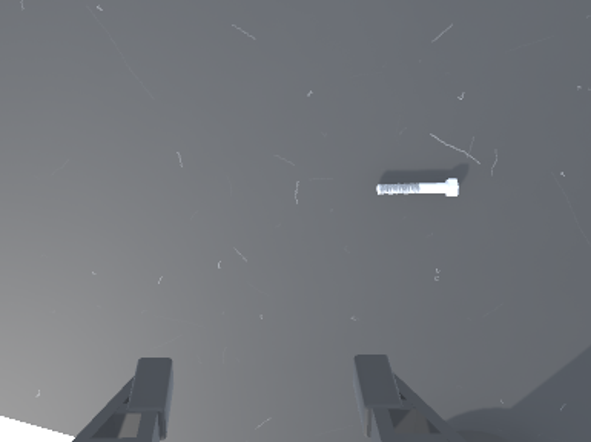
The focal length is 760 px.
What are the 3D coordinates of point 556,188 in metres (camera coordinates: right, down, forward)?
(0.126, -0.016, 0.374)

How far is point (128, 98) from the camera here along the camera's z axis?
344 millimetres

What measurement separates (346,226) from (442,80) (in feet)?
0.28

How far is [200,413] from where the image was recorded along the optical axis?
423mm

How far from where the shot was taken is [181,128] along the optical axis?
0.35 m

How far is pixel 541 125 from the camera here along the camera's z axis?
360 millimetres

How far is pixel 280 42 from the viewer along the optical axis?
337 mm

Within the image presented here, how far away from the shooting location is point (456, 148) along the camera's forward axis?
0.36m

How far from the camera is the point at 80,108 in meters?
0.34

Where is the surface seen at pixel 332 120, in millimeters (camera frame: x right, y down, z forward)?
(17, -47, 354)

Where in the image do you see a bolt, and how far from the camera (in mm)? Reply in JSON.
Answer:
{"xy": [421, 188], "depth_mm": 364}

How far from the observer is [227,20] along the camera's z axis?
33.1 centimetres

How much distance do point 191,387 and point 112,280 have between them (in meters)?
0.08
